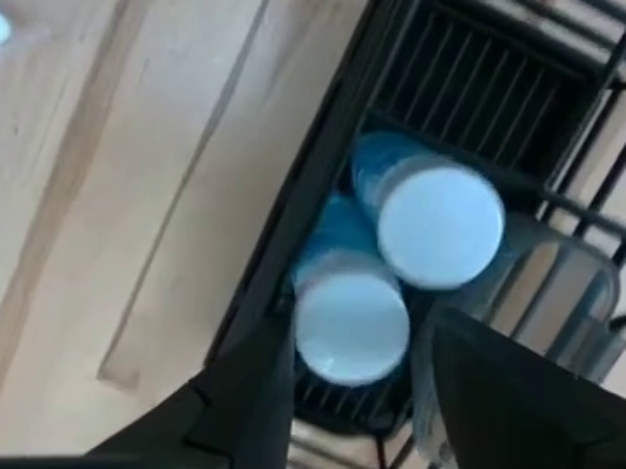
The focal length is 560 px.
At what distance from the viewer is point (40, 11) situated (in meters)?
0.191

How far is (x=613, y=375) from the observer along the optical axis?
0.225m

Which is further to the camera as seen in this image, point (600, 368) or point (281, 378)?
point (600, 368)

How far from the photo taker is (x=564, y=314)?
0.121 meters

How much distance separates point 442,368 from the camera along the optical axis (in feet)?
0.325

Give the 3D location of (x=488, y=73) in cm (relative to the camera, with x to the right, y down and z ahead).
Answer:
(6.0, -5.5, 19.2)

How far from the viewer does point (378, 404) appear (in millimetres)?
222

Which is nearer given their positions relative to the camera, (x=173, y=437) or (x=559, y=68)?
(x=173, y=437)

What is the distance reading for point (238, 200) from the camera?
20.7 cm

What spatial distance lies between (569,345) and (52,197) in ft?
0.586

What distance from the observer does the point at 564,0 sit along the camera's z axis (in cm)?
18.9

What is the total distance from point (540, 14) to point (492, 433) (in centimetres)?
15.7

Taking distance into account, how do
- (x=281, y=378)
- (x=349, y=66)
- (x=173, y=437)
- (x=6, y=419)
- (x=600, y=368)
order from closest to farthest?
1. (x=173, y=437)
2. (x=281, y=378)
3. (x=600, y=368)
4. (x=349, y=66)
5. (x=6, y=419)

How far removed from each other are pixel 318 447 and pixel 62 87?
17.0 cm

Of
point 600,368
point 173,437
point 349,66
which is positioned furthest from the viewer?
point 349,66

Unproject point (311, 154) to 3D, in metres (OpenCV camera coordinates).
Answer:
(-0.001, -0.026, 0.186)

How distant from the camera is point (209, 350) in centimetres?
22.0

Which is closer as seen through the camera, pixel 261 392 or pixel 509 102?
pixel 261 392

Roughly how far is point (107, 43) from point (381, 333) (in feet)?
0.488

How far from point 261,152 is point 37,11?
3.49 inches

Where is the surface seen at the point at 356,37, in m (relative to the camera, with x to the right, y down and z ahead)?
(0.015, -0.067, 0.190)

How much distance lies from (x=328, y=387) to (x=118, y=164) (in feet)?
0.380

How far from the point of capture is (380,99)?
19.4 cm
